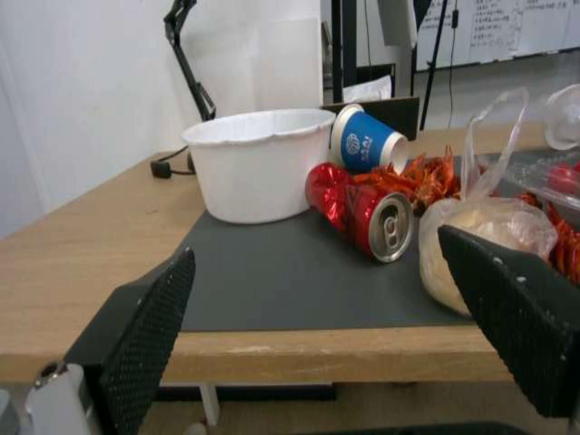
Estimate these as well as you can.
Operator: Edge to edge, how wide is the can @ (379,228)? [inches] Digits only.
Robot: 2.5
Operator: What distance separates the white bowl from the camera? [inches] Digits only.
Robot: 13.8
